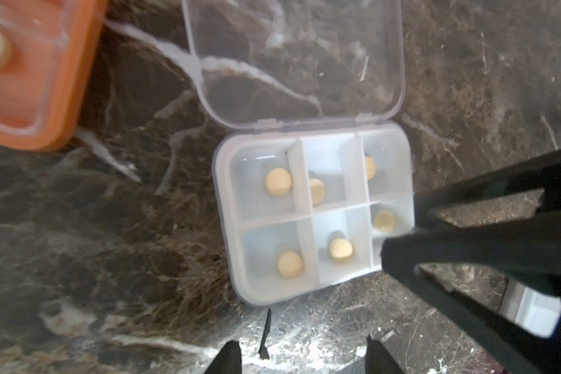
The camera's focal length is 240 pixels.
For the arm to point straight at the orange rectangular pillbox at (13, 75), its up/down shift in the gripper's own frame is 91 mm up.
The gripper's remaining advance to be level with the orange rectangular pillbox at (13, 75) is 25 mm.
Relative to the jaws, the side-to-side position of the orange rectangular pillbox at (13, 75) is 90 mm left.
